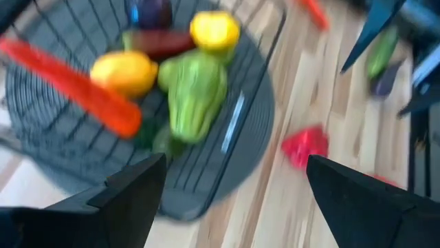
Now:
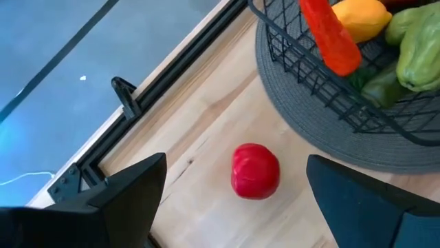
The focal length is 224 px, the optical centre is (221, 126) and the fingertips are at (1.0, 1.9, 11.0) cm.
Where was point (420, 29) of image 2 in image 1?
[175, 88]
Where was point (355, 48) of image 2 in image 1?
[130, 108]
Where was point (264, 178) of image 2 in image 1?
out of view
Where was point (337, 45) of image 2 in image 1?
[108, 110]
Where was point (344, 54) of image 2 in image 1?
[121, 116]
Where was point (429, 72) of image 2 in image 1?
[191, 129]
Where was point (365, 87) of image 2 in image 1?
[153, 142]
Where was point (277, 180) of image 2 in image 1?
out of view
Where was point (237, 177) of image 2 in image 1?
out of view
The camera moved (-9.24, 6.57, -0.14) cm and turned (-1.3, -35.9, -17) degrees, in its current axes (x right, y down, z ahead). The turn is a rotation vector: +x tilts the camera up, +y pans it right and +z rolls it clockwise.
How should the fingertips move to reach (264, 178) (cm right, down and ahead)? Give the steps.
In image 1: out of view, so can't triangulate
Estimated depth ≈ 25.9 cm
Right of the camera = (x − centre x) × depth ÷ focal length = (264 − 221) × 25.9 ÷ 224 = 5.0 cm
Down from the camera = (y − centre y) × depth ÷ focal length = (178 − 126) × 25.9 ÷ 224 = 6.0 cm
Offset = (right, down, depth) − fingertips = (5.0, 6.0, 25.9) − (1.0, 1.9, 11.0) = (4.0, 4.1, 14.9) cm
If I closed now, would that point be between the fingertips? no
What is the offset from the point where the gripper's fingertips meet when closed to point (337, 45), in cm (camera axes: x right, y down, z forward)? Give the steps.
In image 1: (108, 110)
Lens distortion: small
Corrected for the turn = (108, 110) rotated by (1.3, 35.9, 17) degrees = (264, 97)
Parallax in x = 264 − 337 = -73 px
Pixels from centre = 264 − 221 = 43 px
Depth = (focal length × move right − pixels from centre × move ahead) ÷ parallax = (224 × (-9.24) − 43 × (-0.14)) ÷ (-73) = (-2069.76 − (-6.02)) ÷ (-73) = -2063.74 ÷ (-73) = 28.3 cm
Right of the camera ≈ 14.9 cm
Down from the camera ≈ -10.3 cm
Offset = (right, down, depth) − fingertips = (14.9, -10.3, 28.3) − (1.0, 1.9, 11.0) = (13.9, -12.2, 17.3) cm
If I closed now, would that point be between the fingertips? no
